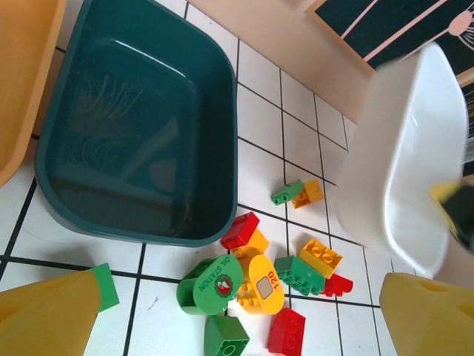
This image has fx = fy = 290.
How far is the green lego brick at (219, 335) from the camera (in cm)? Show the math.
Real span ≈ 4.1 cm
Edge pixels: (204, 335), (247, 335)
Span in the image = 247 − 204 = 43 px
Distance from the camera = focal length × real span / span in the image = 290 × 4.1 / 43 = 27.7 cm
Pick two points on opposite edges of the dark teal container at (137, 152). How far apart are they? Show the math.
Real span ≈ 17.0 cm
Edge pixels: (49, 111), (236, 130)
Span in the image = √((236 − 49)² + (130 − 111)²) = 188 px
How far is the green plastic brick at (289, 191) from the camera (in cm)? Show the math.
Real span ≈ 5.0 cm
Edge pixels: (272, 202), (303, 183)
Span in the image = √((303 − 272)² + (202 − 183)²) = 36 px
Distance from the camera = focal length × real span / span in the image = 290 × 5.0 / 36 = 40.3 cm
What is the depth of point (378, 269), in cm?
53.0
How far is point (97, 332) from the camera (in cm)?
22.8
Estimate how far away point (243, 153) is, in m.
0.403
